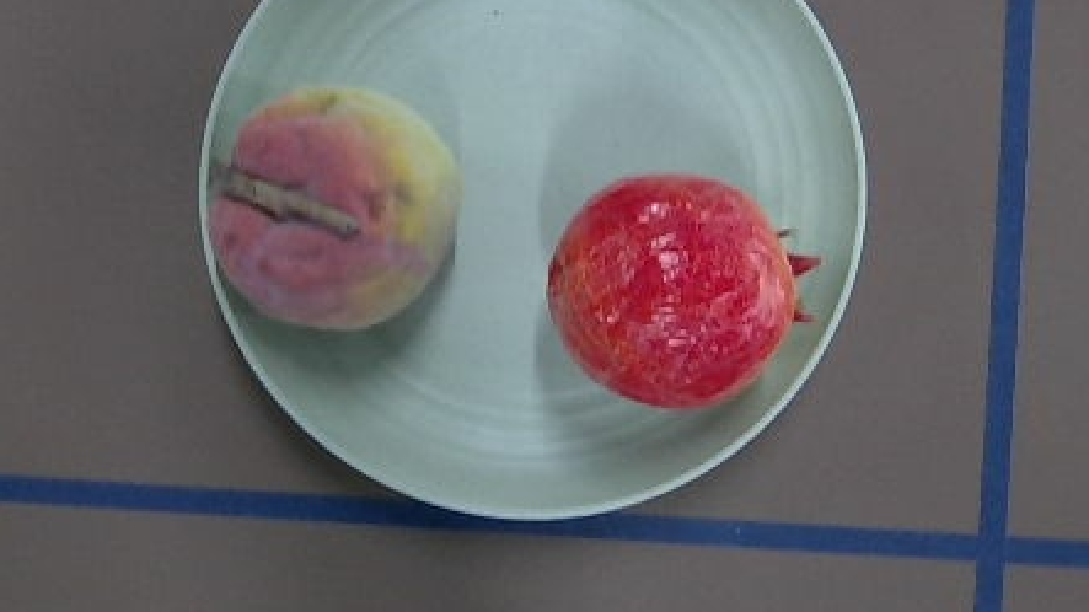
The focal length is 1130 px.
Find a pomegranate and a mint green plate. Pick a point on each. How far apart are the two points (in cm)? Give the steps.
Pomegranate: pixel (669, 271), depth ≈ 34.6 cm
Mint green plate: pixel (583, 30), depth ≈ 41.5 cm
Offset in the image plane ≈ 8.9 cm
Depth offset = 41.5 - 34.6 = 6.9 cm
Straight-line distance = √(offset in the image plane² + depth offset²) = √(8.9² + 6.9²) = 11.3 cm
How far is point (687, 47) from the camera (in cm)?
41.2
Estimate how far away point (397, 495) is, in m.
0.417
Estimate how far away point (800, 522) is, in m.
0.416
